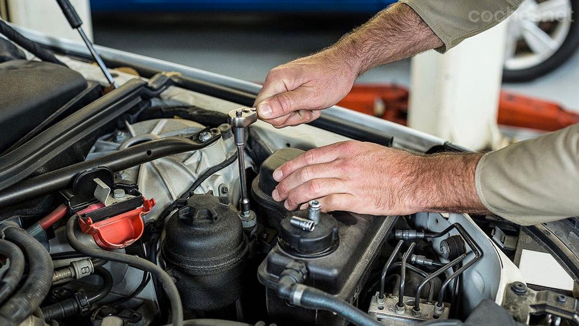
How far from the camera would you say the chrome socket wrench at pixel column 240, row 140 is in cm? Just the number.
110.5
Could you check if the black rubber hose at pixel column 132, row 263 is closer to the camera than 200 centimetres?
Yes
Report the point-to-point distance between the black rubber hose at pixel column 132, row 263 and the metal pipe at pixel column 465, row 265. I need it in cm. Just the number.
38.4
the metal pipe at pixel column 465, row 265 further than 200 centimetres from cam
No
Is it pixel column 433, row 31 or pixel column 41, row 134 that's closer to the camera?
pixel column 41, row 134
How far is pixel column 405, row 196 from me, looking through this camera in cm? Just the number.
106.8
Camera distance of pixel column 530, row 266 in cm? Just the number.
108.0
